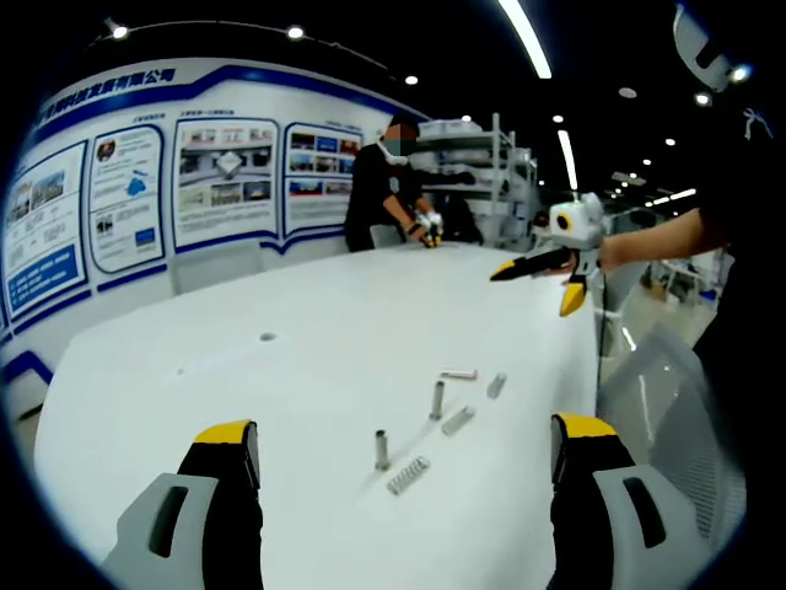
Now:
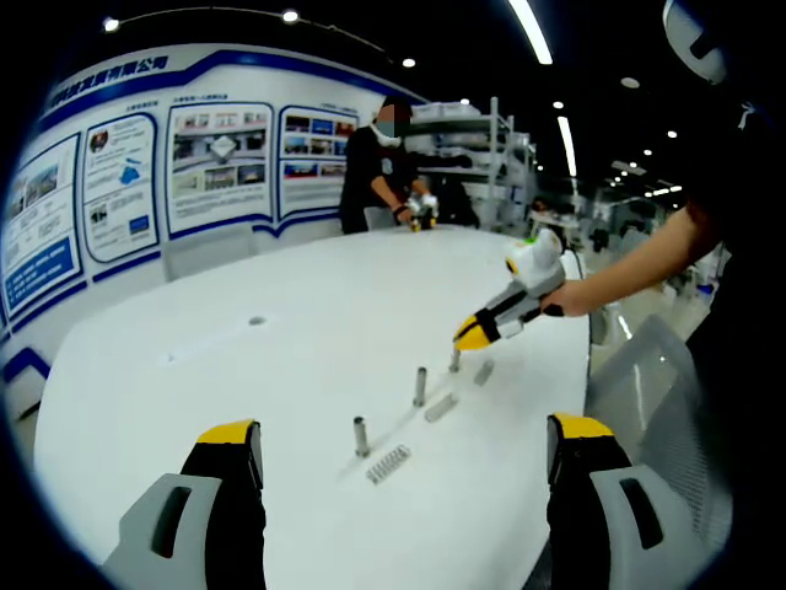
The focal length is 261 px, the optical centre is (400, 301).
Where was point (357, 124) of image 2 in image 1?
[362, 142]
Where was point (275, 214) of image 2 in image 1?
[281, 231]
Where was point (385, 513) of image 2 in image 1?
[406, 524]
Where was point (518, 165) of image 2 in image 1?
[520, 180]
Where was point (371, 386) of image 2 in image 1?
[387, 401]
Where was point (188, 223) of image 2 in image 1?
[194, 237]
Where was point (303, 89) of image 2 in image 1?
[308, 106]
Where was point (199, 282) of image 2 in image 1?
[207, 296]
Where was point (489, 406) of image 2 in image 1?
[503, 417]
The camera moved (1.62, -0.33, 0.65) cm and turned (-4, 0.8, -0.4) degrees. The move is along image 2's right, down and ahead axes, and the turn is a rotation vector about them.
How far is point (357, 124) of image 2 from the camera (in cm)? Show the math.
Same point in image 1: (362, 142)
Lens distortion: too large to triangulate
Depth ~ 238.6 cm
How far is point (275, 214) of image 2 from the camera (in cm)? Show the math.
Same point in image 1: (281, 231)
Lens distortion: too large to triangulate
Depth ~ 207.3 cm
